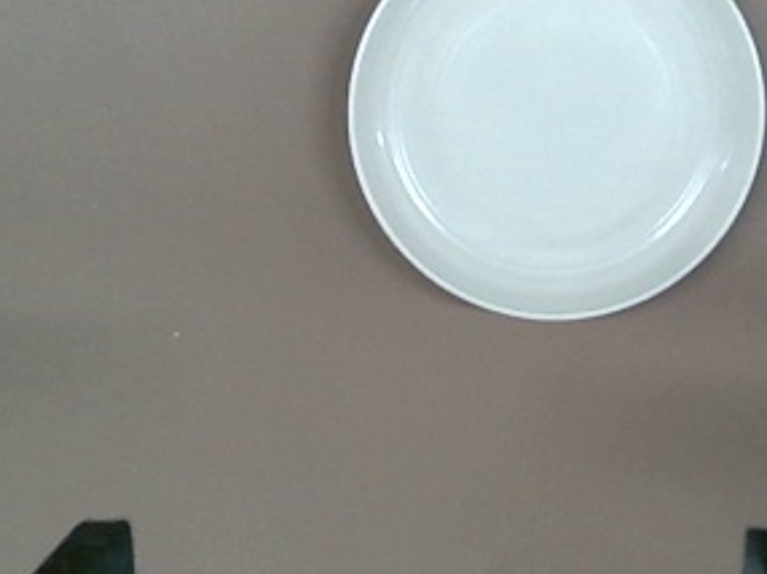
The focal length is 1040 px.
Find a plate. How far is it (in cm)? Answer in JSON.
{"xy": [553, 89], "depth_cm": 51.0}
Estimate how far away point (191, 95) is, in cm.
51.2
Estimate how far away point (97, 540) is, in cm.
14.3
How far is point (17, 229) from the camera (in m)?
0.520
